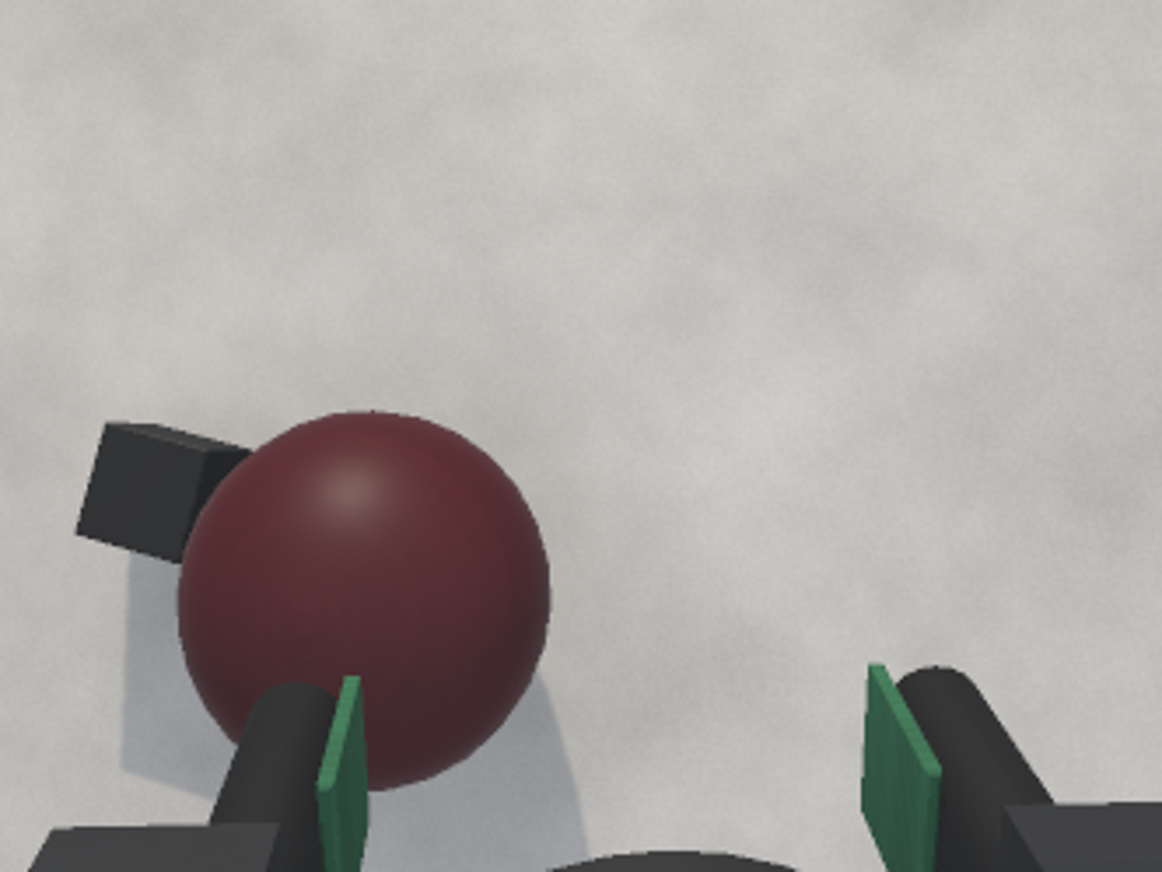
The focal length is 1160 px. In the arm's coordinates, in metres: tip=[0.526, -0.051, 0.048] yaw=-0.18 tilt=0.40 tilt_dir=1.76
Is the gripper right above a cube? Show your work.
Cube: pixel (152, 488)
Where the gripper would land: (648, 640)
Offset right in the image ~ -0.097 m
Offset up in the image ~ 0.033 m
Image right, in the arm's axes = (cos(yaw), sin(yaw)) = (cos(-0.18), sin(-0.18)) = (0.984, -0.179)
Image up, in the arm's axes = (-sin(yaw), cos(yaw)) = (0.179, 0.984)
Move = offset right * image right + offset up * image up = -0.097 * (0.984, -0.179) + 0.033 * (0.179, 0.984) = (-0.090, 0.050) m
Target = tip + move = (0.526, -0.051) + (-0.090, 0.050) = (0.436, -0.001) m
Distance to move = sqrt((-0.090)**2 + 0.050**2) = 0.103 m
Lined up (within 0.02 m)? 0.103 >= 0.02, so no
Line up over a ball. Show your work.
Ball: pixel (369, 586)
Where the gripper would land: (648, 640)
Offset right in the image ~ -0.039 m
Offset up in the image ~ 0.018 m
Image right, in the arm's axes = (cos(yaw), sin(yaw)) = (cos(-0.18), sin(-0.18)) = (0.984, -0.179)
Image up, in the arm's axes = (-sin(yaw), cos(yaw)) = (0.179, 0.984)
Move = offset right * image right + offset up * image up = -0.039 * (0.984, -0.179) + 0.018 * (0.179, 0.984) = (-0.035, 0.025) m
Target = tip + move = (0.526, -0.051) + (-0.035, 0.025) = (0.491, -0.026) m
Distance to move = sqrt((-0.035)**2 + 0.025**2) = 0.043 m
Lined up already (within 0.02 m)? 0.043 >= 0.02, so no
